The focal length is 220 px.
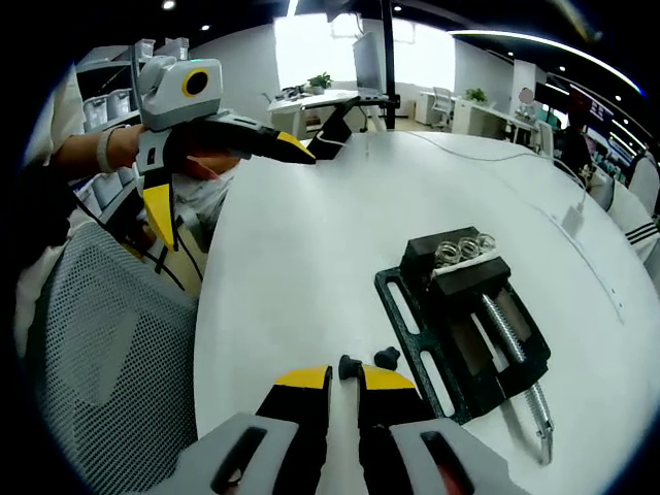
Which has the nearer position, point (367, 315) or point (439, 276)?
point (439, 276)

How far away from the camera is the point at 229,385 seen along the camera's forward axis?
5.49 inches

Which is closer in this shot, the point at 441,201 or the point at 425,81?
the point at 441,201

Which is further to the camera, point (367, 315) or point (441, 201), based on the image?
point (441, 201)

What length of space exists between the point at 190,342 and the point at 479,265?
11.35 inches

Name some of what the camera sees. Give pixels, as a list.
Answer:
- mesh chair (114, 352)

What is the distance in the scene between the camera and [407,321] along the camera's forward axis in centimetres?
17.2

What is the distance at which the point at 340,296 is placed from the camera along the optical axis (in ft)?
0.641

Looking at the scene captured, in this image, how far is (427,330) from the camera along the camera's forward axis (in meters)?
0.160

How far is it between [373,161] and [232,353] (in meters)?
0.403

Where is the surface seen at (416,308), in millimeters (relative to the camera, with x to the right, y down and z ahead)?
(63, 40, 174)

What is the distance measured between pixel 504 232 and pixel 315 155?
0.380m

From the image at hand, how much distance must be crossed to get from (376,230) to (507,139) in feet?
13.853

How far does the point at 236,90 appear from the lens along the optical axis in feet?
8.580

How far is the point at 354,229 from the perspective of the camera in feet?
0.844

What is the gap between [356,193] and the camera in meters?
0.315

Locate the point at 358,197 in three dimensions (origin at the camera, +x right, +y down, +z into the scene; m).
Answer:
(0.024, -0.093, 0.308)

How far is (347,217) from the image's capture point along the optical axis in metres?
0.275
